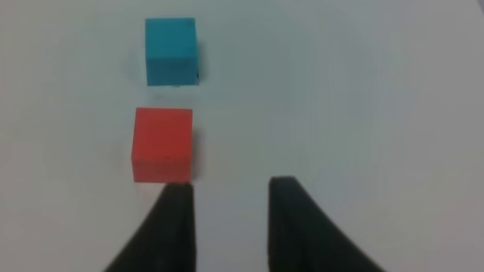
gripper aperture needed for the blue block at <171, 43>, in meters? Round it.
about 0.04 meters

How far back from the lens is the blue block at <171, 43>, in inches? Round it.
about 16 inches

